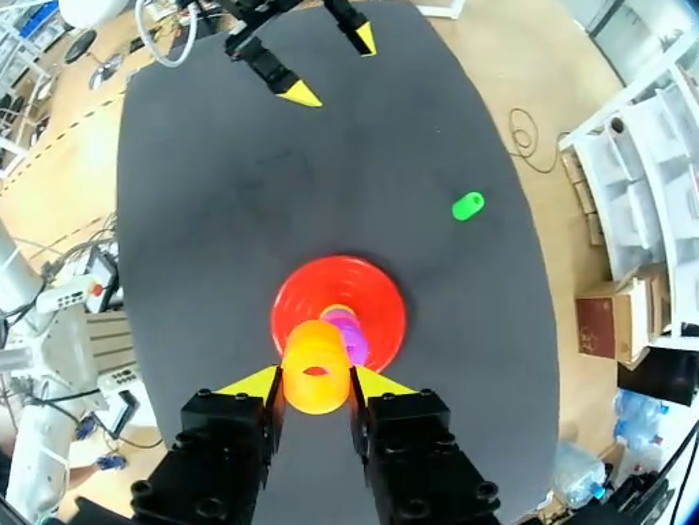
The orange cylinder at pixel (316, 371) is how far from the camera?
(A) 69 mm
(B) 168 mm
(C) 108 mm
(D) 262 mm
(C) 108 mm

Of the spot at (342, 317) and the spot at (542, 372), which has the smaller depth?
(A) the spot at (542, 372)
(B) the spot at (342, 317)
(B) the spot at (342, 317)

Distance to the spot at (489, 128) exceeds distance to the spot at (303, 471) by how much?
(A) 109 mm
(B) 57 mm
(B) 57 mm

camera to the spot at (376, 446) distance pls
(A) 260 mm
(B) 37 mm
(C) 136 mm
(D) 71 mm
(D) 71 mm

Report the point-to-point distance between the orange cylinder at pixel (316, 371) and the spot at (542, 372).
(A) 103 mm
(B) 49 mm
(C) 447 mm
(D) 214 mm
(C) 447 mm

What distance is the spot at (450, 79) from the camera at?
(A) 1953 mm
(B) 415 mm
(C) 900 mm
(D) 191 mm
(B) 415 mm

